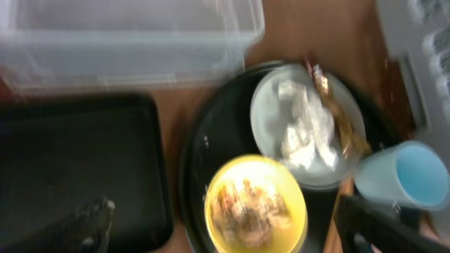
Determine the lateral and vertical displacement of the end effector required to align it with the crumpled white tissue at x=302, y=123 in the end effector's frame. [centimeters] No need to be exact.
It's 12cm right and 8cm down.
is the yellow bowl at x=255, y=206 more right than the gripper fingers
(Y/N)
Y.
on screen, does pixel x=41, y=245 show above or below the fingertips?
In the picture, pixel x=41, y=245 is below the fingertips.
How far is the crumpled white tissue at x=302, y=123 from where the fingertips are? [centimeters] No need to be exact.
About 29cm from the crumpled white tissue at x=302, y=123.
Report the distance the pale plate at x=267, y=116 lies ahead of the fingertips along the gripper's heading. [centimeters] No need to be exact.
That'd be 25cm.
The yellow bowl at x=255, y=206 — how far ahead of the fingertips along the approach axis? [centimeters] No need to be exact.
Roughly 15cm ahead of the tips.
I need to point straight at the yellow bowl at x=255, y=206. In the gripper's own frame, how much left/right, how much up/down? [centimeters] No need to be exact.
Shift 4cm right and 15cm down.
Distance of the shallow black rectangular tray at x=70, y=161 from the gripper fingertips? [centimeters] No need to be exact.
The shallow black rectangular tray at x=70, y=161 is 26cm away.
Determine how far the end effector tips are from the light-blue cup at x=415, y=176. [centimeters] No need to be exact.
Distance is 32cm.
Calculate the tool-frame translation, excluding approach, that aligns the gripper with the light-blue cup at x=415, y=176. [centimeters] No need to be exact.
Shift 25cm right and 12cm down.
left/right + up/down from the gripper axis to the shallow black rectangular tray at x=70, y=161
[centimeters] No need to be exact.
It's 19cm left and 9cm down.
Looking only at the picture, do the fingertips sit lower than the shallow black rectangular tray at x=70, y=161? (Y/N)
Y.
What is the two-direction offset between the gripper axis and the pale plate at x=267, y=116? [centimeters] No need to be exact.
Shift 6cm right and 7cm down.
